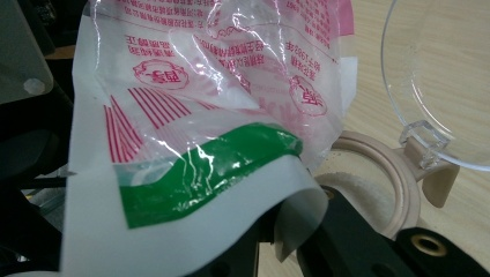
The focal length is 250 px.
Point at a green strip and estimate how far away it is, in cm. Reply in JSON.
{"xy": [212, 167], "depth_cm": 6.4}
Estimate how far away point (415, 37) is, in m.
0.117
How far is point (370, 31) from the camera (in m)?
0.353
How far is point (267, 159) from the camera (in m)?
0.066
